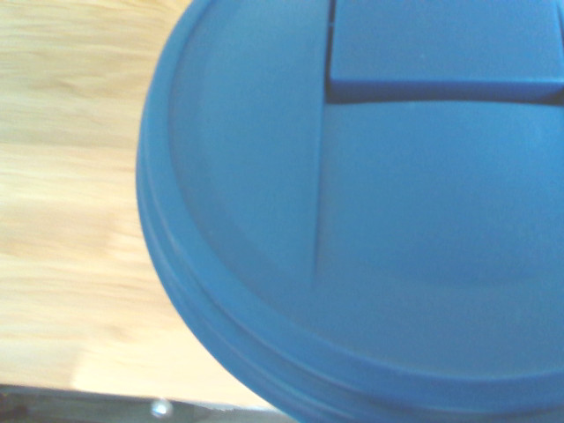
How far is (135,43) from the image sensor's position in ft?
1.651

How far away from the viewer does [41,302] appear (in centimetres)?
42.0

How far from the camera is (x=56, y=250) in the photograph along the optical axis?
43.4 cm

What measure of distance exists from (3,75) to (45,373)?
0.910 feet

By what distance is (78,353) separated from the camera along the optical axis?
1.332 ft

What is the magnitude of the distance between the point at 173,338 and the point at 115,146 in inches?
6.91

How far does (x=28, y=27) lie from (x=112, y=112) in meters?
0.135

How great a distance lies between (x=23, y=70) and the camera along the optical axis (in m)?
0.501

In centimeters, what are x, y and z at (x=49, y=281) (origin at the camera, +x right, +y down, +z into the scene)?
(-18.4, 5.9, 42.5)

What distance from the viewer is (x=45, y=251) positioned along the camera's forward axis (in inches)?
17.07

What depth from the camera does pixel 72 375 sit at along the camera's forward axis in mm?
401

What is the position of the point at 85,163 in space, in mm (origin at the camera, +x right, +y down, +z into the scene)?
(-169, -37, 462)

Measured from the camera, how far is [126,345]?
1.331 ft

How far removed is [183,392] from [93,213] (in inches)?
6.43

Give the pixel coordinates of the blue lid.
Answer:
[369,212]
